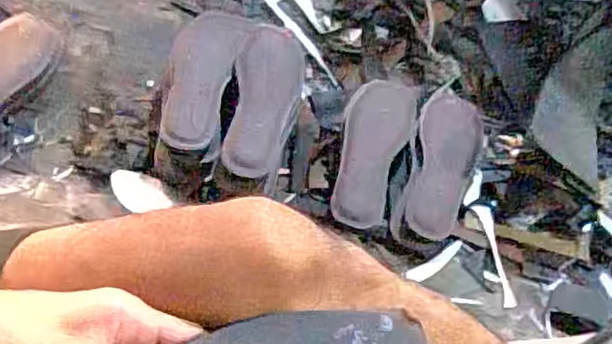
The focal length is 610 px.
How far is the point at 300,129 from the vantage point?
852 millimetres

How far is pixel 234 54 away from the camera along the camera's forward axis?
0.87 m

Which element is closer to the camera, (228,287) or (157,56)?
(228,287)

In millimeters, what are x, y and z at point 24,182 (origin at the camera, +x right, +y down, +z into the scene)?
(-349, 13, 751)

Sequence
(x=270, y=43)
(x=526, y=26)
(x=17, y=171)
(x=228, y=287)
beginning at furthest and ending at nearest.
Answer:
(x=526, y=26), (x=270, y=43), (x=17, y=171), (x=228, y=287)

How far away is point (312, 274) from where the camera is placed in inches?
13.07

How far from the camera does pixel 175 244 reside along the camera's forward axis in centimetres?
32.0

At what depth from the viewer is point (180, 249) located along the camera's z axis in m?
0.32

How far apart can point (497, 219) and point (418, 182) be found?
0.12m

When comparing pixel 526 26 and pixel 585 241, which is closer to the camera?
pixel 585 241

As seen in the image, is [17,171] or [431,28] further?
[431,28]

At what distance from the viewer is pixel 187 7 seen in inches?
38.23

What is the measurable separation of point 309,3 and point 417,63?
8.29 inches

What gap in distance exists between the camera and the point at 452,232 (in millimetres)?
800

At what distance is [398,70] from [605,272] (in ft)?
1.33

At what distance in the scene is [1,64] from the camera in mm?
856

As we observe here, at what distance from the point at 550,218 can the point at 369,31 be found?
15.83 inches

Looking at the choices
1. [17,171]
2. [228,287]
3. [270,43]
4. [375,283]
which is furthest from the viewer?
[270,43]

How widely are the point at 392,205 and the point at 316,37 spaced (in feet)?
1.06

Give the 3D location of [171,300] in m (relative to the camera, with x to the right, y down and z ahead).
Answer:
(-0.070, 0.067, 0.316)

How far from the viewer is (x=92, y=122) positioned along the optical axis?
824 mm

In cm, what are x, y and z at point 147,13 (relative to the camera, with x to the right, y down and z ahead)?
(-24.9, -24.9, 95.7)

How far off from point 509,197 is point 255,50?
41.2 centimetres
